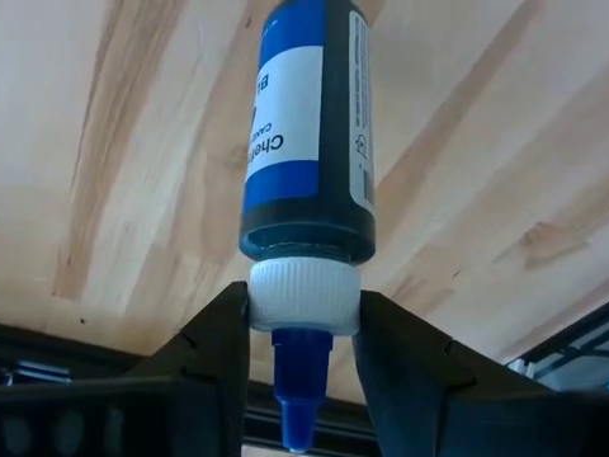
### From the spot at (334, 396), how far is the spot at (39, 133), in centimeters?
That's roughly 29.1 centimeters.

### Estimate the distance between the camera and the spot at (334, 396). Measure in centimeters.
34.7 centimeters, roughly.

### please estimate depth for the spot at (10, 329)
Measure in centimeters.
25.6 centimeters or so.

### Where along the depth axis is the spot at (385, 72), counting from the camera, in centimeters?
I'd estimate 16.2 centimeters.

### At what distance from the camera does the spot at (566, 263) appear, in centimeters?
Looks like 24.6 centimeters.

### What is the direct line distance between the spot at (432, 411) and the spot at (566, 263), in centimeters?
It comes to 21.7 centimeters.

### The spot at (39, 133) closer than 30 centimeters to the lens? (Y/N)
Y

